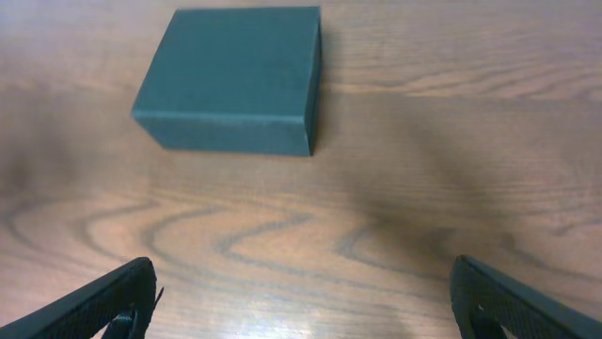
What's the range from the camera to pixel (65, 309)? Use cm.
6.6 cm

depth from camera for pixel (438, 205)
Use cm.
34.4 cm

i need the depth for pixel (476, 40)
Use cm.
44.2 cm

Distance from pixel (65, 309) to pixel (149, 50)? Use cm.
54.1 cm

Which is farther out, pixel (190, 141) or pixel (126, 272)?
Pixel (190, 141)

